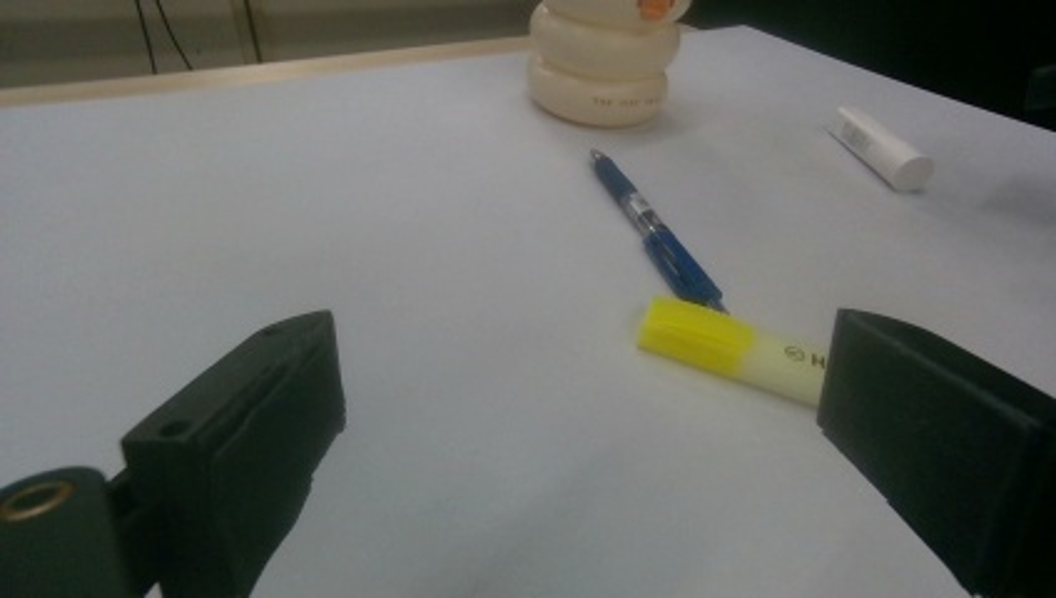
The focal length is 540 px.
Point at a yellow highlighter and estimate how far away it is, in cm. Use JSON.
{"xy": [693, 335], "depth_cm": 20.7}
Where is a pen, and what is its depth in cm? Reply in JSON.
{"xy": [691, 282], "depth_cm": 24.0}
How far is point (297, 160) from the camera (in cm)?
30.5
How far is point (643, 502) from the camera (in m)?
0.168
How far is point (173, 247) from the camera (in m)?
0.240
